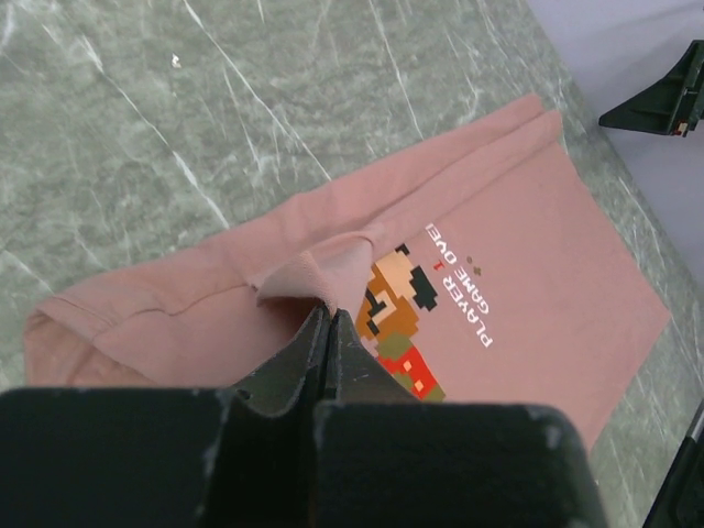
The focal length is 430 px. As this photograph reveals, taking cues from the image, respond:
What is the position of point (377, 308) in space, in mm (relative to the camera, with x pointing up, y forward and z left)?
(-36, 374, -24)

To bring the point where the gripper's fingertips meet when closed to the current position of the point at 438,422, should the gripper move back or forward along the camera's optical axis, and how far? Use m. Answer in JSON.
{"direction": "back", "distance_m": 0.117}

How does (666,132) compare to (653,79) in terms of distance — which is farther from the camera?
(653,79)

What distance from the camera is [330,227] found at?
1.216ft

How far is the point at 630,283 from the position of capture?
57.6 centimetres

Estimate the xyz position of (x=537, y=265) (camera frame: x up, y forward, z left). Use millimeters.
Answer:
(1, 493, -215)

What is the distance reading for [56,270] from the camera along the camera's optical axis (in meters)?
0.271

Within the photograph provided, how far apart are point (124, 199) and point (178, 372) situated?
0.128 meters

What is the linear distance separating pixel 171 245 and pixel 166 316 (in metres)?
0.054

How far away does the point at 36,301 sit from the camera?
0.261 m

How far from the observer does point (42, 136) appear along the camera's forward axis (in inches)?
11.41

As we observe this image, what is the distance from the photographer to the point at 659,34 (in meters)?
0.609

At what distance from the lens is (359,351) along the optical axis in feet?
0.337

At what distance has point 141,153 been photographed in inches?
12.54

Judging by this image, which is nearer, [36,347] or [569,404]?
[36,347]

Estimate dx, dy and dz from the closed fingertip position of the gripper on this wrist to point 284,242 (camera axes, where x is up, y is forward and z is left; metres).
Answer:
(0.037, 0.194, 0.047)

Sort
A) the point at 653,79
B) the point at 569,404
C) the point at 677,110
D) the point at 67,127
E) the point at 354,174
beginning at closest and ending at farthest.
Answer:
the point at 67,127, the point at 354,174, the point at 569,404, the point at 677,110, the point at 653,79

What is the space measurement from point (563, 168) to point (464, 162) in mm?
192

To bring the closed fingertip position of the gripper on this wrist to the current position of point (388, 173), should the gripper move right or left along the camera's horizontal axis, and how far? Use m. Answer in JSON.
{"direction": "right", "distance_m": 0.044}

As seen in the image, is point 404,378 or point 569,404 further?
point 569,404

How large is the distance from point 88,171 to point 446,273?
0.312m

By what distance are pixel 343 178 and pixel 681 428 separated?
528 millimetres

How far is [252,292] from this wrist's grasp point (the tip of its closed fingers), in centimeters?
17.9

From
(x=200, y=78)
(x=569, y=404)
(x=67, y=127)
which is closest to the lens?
(x=67, y=127)

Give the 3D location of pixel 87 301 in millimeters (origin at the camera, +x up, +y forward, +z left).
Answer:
(-22, 262, 162)

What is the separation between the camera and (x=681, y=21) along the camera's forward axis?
0.588m

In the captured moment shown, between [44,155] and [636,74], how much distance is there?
76.1 centimetres
